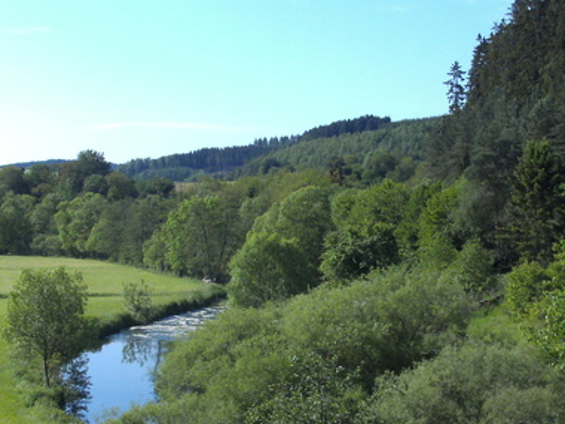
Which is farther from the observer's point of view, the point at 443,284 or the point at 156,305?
the point at 156,305

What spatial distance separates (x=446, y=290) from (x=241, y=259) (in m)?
31.3

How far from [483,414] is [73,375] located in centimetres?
2438

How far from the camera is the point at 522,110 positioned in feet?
260

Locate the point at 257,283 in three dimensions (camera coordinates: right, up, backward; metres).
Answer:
(-2.18, -6.39, -65.81)

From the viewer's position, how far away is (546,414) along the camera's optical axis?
79.1 ft

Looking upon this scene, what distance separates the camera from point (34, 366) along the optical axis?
42980mm

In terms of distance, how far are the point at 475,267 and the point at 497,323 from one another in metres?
6.54

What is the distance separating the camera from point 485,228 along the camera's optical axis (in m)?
62.6

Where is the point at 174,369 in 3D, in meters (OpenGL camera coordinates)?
(-4.99, -7.30, -33.94)

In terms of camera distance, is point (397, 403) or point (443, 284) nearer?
point (397, 403)

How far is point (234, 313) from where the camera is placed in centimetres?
3802

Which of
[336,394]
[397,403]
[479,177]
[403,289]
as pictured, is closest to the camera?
[336,394]

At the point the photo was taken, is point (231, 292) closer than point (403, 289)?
No

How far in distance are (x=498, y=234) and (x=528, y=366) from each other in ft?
109

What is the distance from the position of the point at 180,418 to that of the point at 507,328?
25.4 m

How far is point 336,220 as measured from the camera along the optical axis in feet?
262

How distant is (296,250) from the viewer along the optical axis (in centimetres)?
6992

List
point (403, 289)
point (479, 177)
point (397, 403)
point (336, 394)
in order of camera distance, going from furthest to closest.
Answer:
point (479, 177) > point (403, 289) > point (397, 403) > point (336, 394)

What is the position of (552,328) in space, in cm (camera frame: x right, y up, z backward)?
(1060, -460, -2928)

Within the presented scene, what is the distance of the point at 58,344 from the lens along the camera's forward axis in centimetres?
3927

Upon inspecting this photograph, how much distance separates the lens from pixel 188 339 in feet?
122

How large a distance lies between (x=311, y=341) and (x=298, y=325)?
179cm
